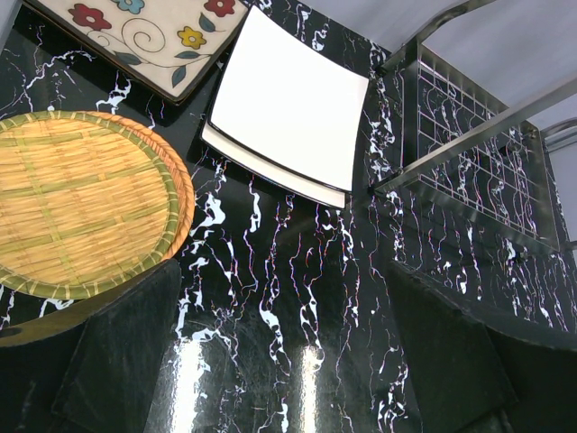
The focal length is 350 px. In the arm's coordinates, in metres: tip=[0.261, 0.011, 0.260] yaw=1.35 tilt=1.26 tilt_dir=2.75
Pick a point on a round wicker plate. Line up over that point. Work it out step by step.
Round wicker plate: pixel (88, 198)
Going straight down, the gripper lands at: (168, 313)
Error right in the picture ~ -0.092 m
Error up in the picture ~ 0.100 m
Picture right, in the arm's axes = (cos(yaw), sin(yaw)) = (cos(1.35), sin(1.35)) = (0.219, 0.976)
Picture up, in the arm's axes = (-sin(yaw), cos(yaw)) = (-0.976, 0.219)
Move = error right * picture right + error up * picture up = -0.092 * (0.219, 0.976) + 0.100 * (-0.976, 0.219) = (-0.118, -0.068) m
Goal = tip + move = (0.261, 0.011) + (-0.118, -0.068) = (0.143, -0.057) m
Distance to move = sqrt((-0.118)**2 + (-0.068)**2) = 0.136 m
Lined up already (within 0.02 m)? 0.136 >= 0.02, so no
